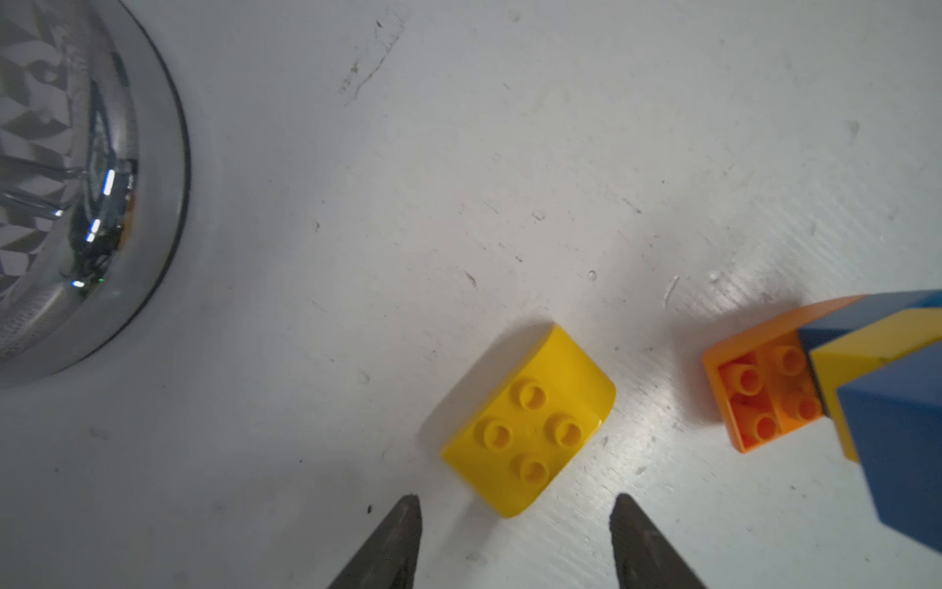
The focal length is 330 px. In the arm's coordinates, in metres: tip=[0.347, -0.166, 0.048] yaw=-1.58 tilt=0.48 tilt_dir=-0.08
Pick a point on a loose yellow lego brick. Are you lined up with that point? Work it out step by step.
Loose yellow lego brick: pixel (531, 423)
Where the gripper would land: (494, 480)
Gap right in the picture ≈ 0.012 m
Gap up in the picture ≈ 0.017 m
Picture right, in the arm's axes = (cos(yaw), sin(yaw)) = (cos(-1.58), sin(-1.58)) = (-0.009, -1.000)
Picture up, in the arm's axes = (-sin(yaw), cos(yaw)) = (1.000, -0.009)
Move = gap right * picture right + gap up * picture up = 0.012 * (-0.009, -1.000) + 0.017 * (1.000, -0.009) = (0.017, -0.012) m
Goal = tip + move = (0.347, -0.166) + (0.017, -0.012) = (0.364, -0.178) m
Distance to move = sqrt(0.017^2 + (-0.012)^2) = 0.021 m
Lined up (within 0.02 m)? 0.021 >= 0.02, so no
